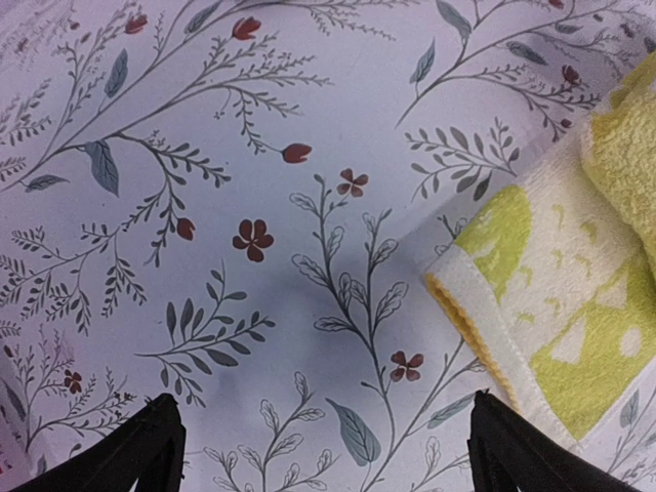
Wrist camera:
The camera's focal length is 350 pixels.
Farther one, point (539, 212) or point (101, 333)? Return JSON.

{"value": "point (101, 333)"}

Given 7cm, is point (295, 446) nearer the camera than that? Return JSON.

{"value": false}

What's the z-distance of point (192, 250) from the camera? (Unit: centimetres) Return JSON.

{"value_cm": 14}

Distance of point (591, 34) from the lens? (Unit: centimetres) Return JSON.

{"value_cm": 13}

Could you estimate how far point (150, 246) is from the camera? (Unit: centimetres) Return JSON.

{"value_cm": 14}

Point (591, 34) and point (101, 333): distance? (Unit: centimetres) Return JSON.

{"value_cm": 30}

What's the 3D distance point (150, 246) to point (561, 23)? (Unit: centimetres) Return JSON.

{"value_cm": 24}

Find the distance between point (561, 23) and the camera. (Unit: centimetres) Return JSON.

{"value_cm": 14}

